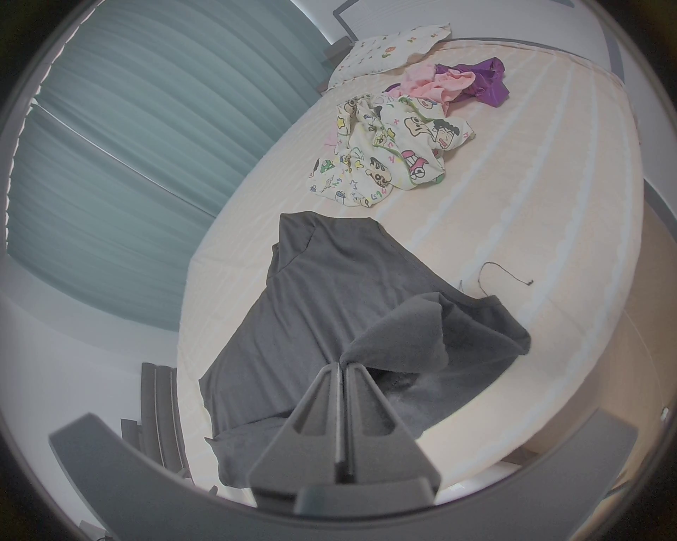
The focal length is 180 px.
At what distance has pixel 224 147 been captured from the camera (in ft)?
3.467

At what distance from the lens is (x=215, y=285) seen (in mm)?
577

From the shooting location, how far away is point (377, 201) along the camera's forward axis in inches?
10.99

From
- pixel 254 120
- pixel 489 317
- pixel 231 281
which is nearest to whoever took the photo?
pixel 489 317

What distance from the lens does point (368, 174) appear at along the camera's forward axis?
27.5cm

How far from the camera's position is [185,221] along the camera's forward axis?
121.2cm

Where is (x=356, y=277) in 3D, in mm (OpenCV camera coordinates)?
(25, 9, 249)

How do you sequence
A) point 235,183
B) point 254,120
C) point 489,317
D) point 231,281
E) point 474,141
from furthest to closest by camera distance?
point 235,183, point 254,120, point 231,281, point 474,141, point 489,317

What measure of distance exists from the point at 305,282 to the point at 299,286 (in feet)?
0.045

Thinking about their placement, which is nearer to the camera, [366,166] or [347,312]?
[347,312]

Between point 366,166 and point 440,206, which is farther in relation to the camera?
point 366,166

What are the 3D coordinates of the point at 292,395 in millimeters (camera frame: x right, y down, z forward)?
(-67, 183, 232)

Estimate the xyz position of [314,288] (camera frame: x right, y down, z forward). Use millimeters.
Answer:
(-37, 27, 284)

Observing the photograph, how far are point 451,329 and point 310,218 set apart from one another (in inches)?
11.14

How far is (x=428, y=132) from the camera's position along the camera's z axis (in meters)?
0.189

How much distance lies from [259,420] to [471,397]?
32.1cm

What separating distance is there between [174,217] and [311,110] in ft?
4.310

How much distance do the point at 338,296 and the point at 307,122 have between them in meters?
0.936

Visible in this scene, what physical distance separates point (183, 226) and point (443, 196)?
177.9 centimetres

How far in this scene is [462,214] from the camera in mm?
200

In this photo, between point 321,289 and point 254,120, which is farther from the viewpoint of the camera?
point 254,120

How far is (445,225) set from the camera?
0.684ft

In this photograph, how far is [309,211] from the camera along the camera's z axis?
33.1cm
